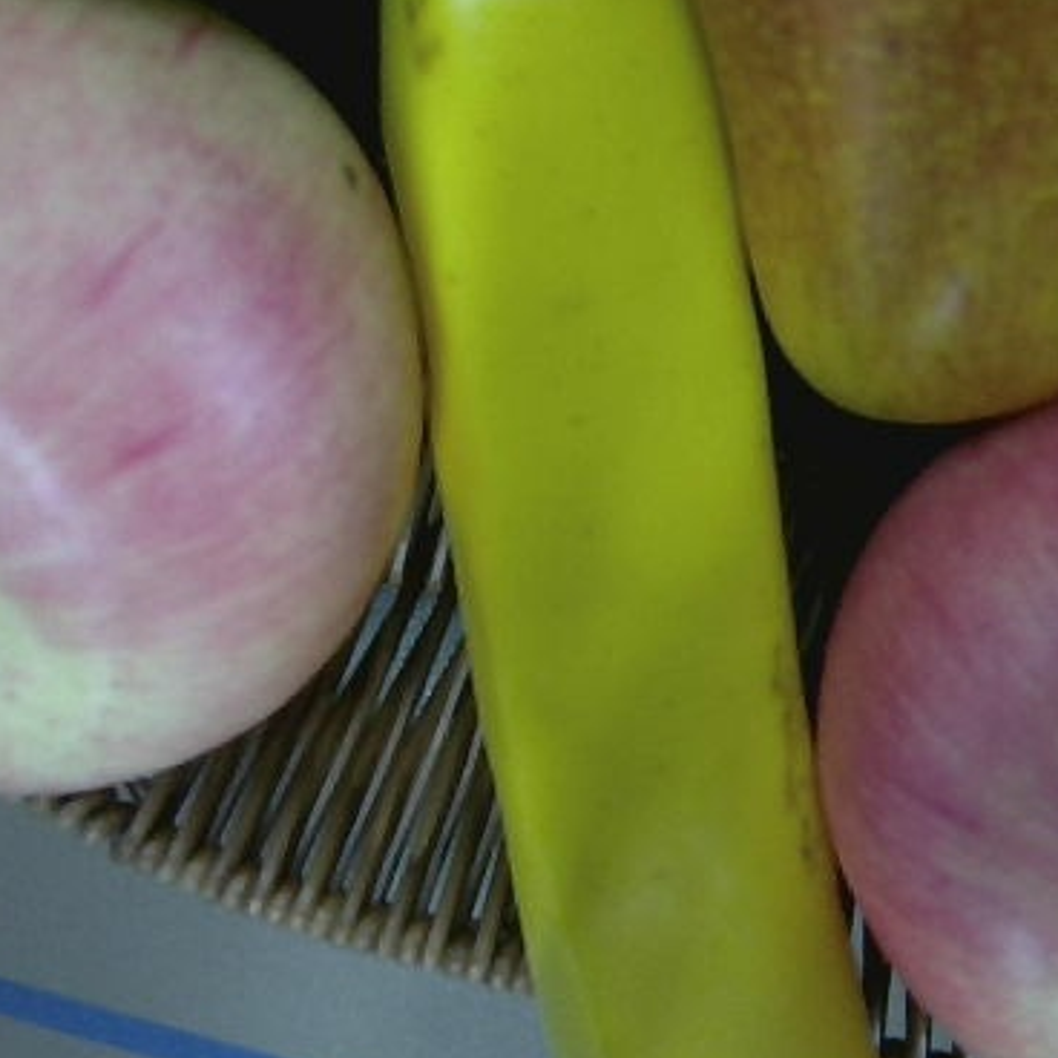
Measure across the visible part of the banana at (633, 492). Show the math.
Actual span ≈ 3.4 cm
Opposite edges: (448, 527), (770, 468)
Span in the image = √((770 - 448)² + (527 - 468)²) = 327 px
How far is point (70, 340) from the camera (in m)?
0.106
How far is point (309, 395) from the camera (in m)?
0.116
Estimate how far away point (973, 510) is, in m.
0.124
